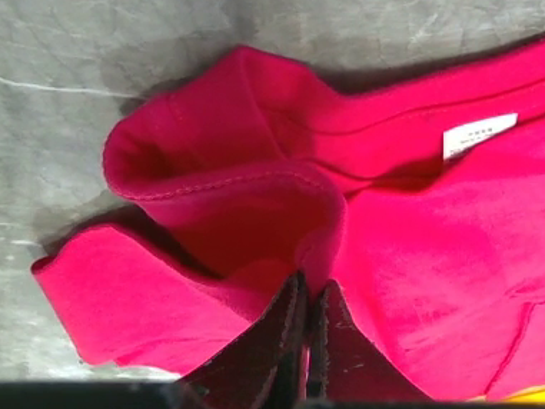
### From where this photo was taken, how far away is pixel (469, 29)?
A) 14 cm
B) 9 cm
A) 14 cm

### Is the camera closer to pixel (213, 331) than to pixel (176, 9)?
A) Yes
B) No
B) No

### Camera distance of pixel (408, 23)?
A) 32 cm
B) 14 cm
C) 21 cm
B) 14 cm

